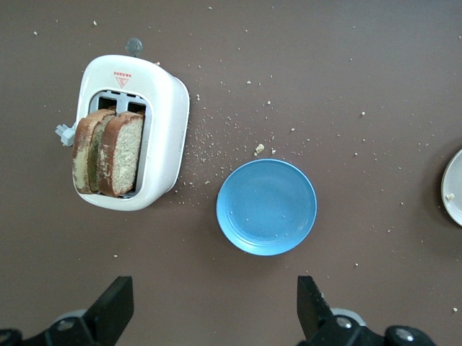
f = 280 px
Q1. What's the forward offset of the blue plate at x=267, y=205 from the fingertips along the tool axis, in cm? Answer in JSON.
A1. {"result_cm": 40.1}

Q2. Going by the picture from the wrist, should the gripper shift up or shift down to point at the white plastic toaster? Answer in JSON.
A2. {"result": "up"}

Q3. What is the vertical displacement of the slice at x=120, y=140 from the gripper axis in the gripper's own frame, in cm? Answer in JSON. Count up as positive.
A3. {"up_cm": 9.0}

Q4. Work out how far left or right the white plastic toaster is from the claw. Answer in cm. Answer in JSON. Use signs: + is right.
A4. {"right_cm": -13.2}

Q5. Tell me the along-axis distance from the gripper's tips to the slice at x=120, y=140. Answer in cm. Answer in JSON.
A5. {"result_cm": 17.7}

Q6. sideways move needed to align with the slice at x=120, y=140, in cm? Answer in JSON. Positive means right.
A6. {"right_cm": -12.4}

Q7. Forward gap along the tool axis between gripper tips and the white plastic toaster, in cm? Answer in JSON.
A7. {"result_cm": 22.8}

